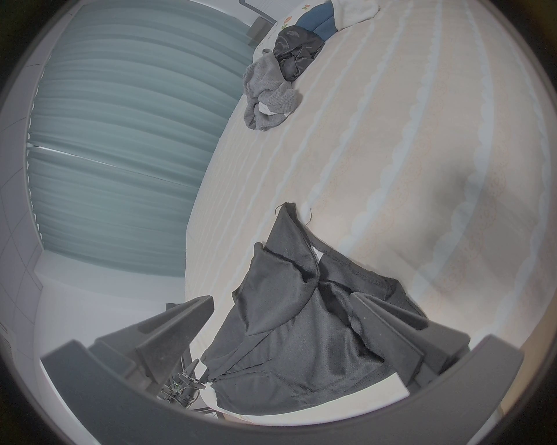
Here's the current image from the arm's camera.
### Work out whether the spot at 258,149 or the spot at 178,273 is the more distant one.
In this photo, of the spot at 258,149 and the spot at 178,273, the more distant one is the spot at 178,273.

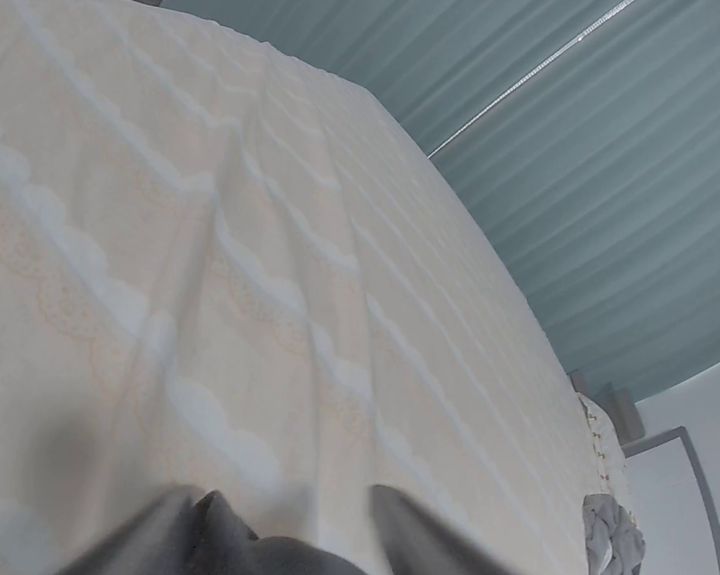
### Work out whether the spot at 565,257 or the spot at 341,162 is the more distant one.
In this photo, of the spot at 565,257 and the spot at 341,162, the more distant one is the spot at 565,257.

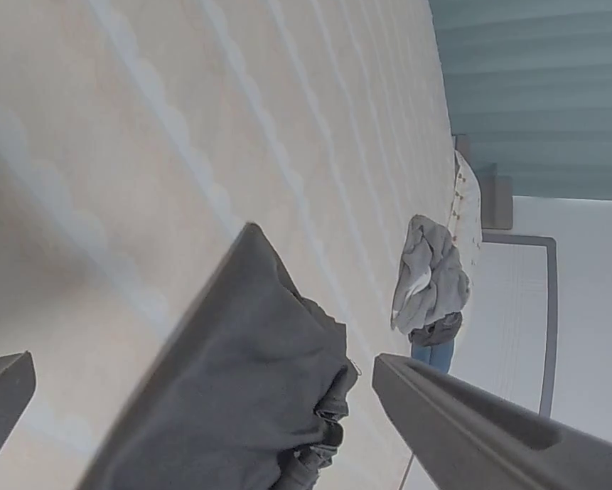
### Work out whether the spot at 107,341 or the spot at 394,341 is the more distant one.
In this photo, of the spot at 107,341 and the spot at 394,341, the more distant one is the spot at 394,341.

